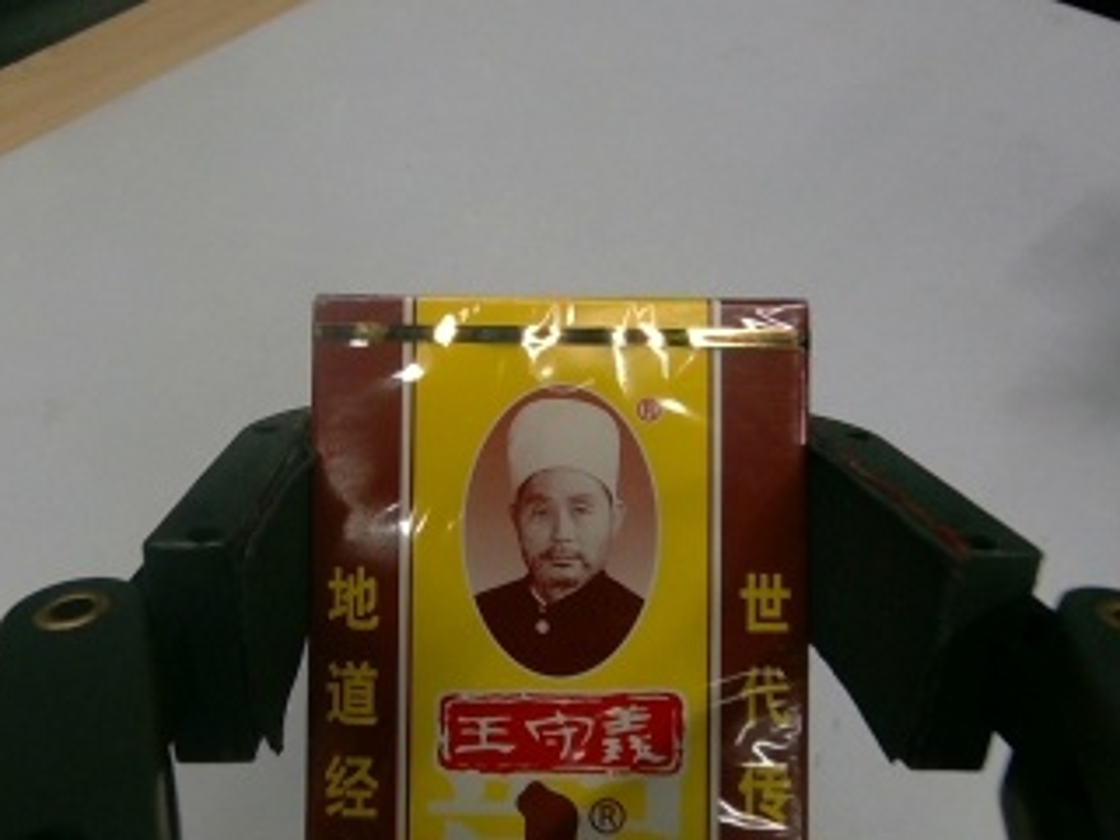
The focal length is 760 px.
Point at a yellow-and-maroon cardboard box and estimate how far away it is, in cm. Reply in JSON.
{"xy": [554, 663], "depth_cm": 8.5}
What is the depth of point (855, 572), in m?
0.078
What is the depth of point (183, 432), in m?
0.220
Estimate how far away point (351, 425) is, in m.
0.087
